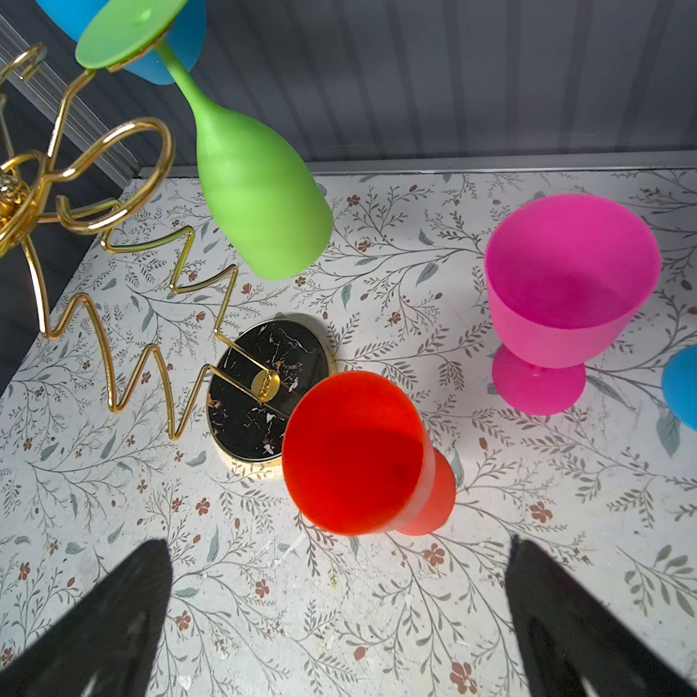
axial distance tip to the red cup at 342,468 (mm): 144
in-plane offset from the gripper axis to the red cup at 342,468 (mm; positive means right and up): [5, -110]
